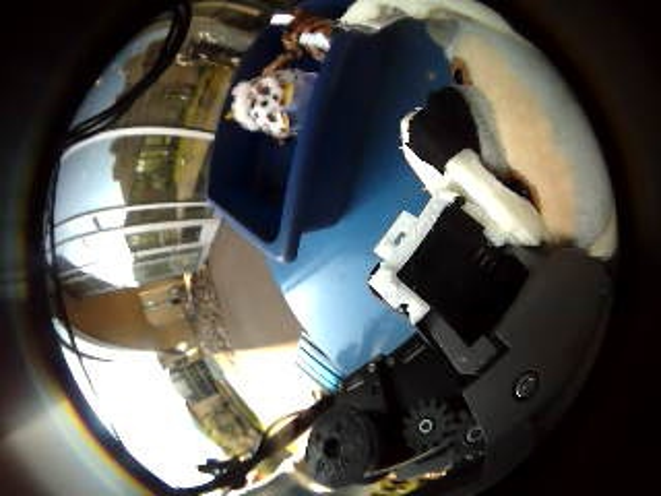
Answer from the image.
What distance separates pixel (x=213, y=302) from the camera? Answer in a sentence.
The depth is 3.25 m.

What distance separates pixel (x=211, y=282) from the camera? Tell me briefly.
3.15 m or so.

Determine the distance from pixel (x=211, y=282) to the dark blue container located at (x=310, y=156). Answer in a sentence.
It's about 4.25 m.

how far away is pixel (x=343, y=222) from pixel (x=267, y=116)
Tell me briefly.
Close to 0.15 m.

